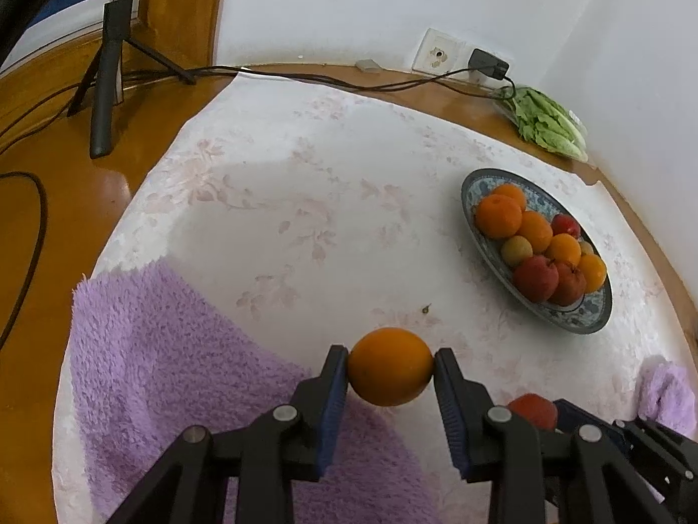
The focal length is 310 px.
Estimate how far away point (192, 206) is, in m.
0.159
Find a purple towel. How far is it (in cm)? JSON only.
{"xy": [160, 362], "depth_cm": 9.3}
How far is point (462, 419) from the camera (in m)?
0.077
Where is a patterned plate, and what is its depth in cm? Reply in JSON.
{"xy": [589, 314], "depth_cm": 21.9}
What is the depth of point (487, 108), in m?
0.474
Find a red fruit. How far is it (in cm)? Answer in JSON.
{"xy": [536, 276], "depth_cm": 18.9}
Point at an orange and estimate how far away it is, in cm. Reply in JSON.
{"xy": [391, 364], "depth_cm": 10.4}
